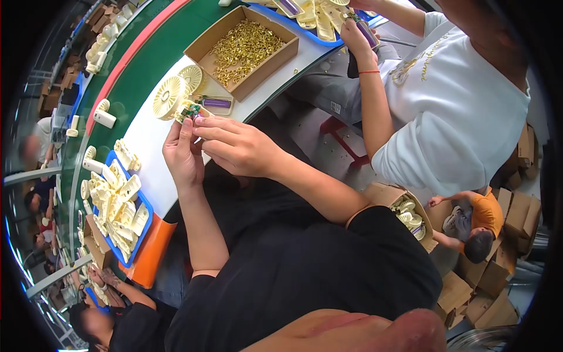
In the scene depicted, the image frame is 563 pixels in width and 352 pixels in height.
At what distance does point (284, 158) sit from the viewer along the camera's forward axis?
0.319 meters

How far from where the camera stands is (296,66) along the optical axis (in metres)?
0.355

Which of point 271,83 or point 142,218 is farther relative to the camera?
point 142,218

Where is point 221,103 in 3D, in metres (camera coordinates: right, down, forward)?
(-0.135, -0.187, 0.364)

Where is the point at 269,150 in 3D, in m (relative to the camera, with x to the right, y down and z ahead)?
(-0.018, -0.058, 0.295)

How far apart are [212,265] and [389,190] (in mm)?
857

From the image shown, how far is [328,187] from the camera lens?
0.342 m

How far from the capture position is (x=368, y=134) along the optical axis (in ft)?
1.035

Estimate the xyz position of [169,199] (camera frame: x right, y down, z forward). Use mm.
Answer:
(-309, 39, 435)

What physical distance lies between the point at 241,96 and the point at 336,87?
0.354 metres

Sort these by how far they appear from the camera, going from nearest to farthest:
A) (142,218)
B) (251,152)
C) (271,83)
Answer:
(251,152) → (271,83) → (142,218)

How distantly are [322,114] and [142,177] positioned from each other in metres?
1.008

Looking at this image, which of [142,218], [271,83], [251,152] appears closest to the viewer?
[251,152]

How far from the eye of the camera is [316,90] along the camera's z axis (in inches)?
22.98

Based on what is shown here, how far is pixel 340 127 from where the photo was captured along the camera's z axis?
101.0 cm

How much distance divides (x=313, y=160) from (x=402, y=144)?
877 millimetres

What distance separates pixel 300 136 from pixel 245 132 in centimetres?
89.7

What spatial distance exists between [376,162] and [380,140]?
4.9cm

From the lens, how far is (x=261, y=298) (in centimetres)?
22.1

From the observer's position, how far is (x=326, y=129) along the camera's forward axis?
1.046 meters

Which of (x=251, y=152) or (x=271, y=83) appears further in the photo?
(x=271, y=83)

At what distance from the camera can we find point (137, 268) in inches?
18.77
